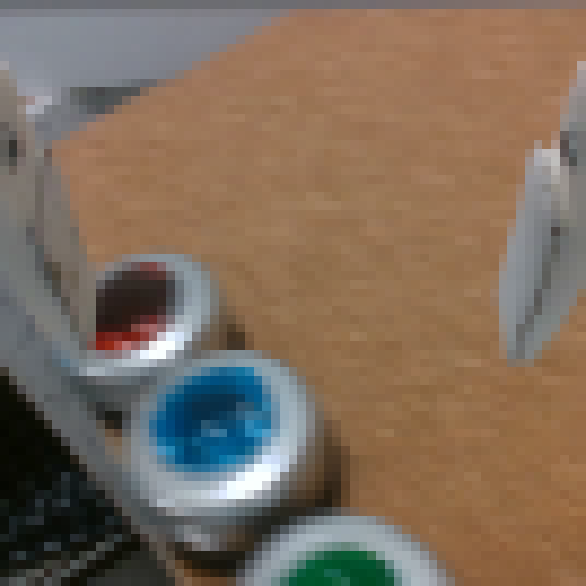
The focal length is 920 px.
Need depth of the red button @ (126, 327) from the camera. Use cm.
~34.6 cm

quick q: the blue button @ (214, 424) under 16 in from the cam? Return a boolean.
True

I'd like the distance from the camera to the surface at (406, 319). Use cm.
~36.1 cm

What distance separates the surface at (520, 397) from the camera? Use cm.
~31.9 cm

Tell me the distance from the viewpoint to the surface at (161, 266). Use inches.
~14.3 in

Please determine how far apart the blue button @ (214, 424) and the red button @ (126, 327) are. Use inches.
~2.6 in

